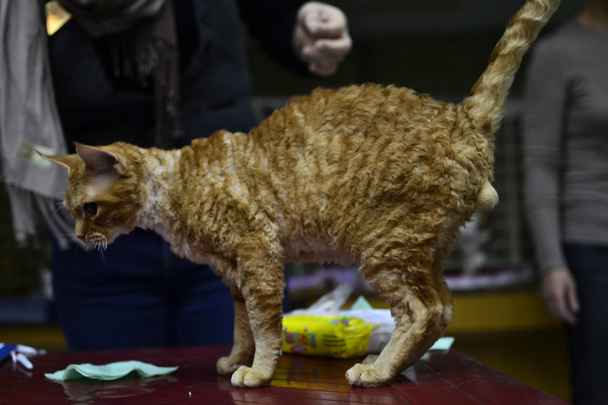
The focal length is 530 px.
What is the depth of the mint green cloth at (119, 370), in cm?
91.7
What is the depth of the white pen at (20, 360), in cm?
108.2
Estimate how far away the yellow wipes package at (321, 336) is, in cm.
100.6
